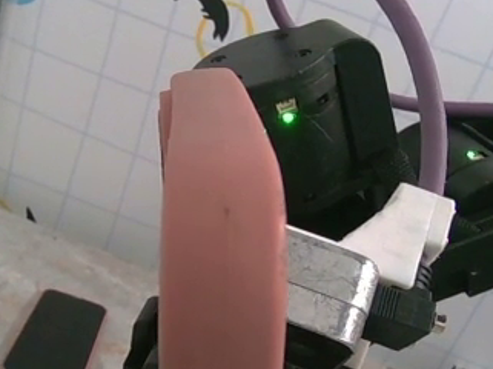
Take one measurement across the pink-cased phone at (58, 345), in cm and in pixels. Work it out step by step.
Physical size ≈ 6.9 cm
Opposite edges: (19, 333), (89, 356)
Apparent size = √((89 − 19)² + (356 − 333)²) = 74 px
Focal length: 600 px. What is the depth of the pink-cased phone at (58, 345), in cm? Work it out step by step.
Depth = focal length × physical size / apparent size = 600 × 6.9 / 74 = 55.9 cm
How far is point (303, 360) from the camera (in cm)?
18.1
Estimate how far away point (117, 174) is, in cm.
80.9
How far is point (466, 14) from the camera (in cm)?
66.0
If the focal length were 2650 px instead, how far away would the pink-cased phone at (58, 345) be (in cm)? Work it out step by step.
Depth = focal length × physical size / apparent size = 2650 × 6.9 / 74 = 247.1 cm
